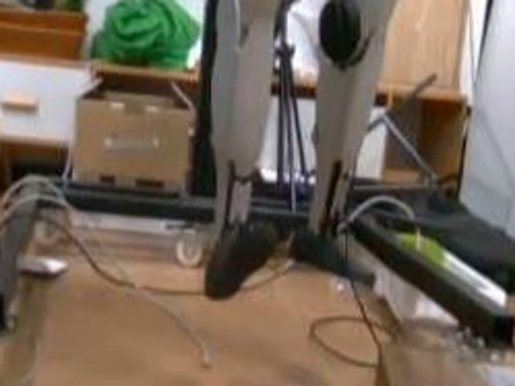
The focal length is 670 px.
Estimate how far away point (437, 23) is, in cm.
240.1
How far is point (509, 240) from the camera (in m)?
2.17
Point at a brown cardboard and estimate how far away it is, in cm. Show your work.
Pixel: (135, 135)
Endpoints: (74, 135), (190, 145)
Span in the image = √((190 - 74)² + (145 - 135)²) = 116 px
True span ≈ 36.6 cm
Distance = focal length × true span / span in the image = 670 × 36.6 / 116 = 211.4 cm
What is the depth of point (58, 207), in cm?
192.9
